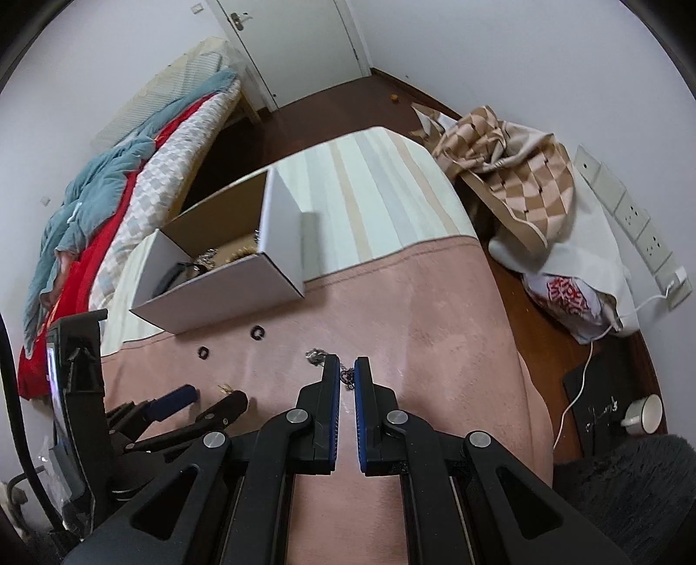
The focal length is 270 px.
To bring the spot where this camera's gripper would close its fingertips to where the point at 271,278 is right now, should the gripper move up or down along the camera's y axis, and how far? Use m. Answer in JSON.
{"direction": "up", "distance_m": 0.050}

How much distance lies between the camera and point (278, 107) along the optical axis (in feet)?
5.991

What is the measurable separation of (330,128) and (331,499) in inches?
63.02

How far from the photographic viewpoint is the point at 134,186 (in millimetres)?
592

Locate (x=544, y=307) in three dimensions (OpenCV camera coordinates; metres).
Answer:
(0.451, 0.028, 0.488)

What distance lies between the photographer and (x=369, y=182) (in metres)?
0.283

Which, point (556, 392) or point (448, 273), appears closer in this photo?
point (448, 273)

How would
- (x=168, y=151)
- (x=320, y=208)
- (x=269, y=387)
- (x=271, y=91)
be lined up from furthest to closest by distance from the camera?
(x=271, y=91) > (x=168, y=151) > (x=320, y=208) > (x=269, y=387)

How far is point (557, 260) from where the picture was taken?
17.44 inches

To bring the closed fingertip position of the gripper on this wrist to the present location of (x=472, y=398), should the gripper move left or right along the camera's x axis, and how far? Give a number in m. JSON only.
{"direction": "right", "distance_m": 0.084}

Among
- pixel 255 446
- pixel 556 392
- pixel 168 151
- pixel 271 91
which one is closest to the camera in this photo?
pixel 255 446

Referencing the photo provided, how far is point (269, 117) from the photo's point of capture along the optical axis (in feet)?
5.845

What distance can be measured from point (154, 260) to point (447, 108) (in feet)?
4.387

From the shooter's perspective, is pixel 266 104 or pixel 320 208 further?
pixel 266 104

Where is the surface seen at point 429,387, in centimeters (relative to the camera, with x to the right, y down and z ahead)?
(5.7, 6.3, 17.0)

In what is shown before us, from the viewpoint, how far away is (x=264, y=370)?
0.213m

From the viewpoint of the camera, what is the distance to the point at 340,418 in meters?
0.178

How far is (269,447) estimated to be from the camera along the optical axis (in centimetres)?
6.0

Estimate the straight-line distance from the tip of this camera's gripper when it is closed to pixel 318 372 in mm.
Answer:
77

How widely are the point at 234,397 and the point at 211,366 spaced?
0.070 metres

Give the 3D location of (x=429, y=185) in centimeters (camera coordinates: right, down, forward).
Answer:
(8.9, -11.8, 26.2)

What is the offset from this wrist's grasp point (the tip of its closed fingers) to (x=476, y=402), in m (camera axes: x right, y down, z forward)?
(0.086, 0.035, 0.025)

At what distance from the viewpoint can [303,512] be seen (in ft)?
0.483

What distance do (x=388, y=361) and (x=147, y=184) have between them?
824 millimetres

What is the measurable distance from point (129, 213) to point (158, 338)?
49.8 cm

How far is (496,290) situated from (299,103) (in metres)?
2.254
